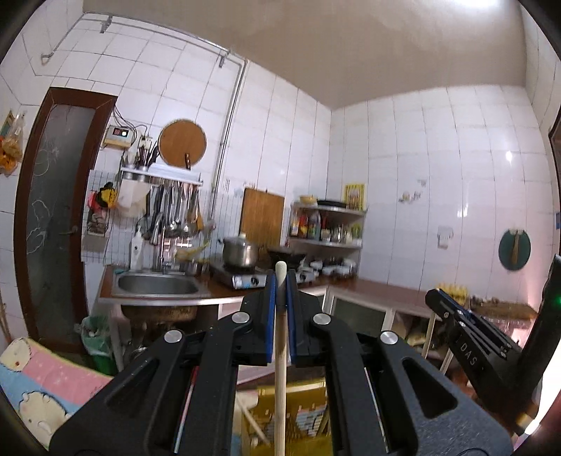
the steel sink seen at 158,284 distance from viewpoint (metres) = 1.01
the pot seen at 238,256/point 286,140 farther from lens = point 286,140
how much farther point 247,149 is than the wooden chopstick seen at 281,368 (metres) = 1.64
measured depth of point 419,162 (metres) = 1.64
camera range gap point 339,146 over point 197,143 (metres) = 0.94
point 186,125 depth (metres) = 1.35
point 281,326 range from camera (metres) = 0.11
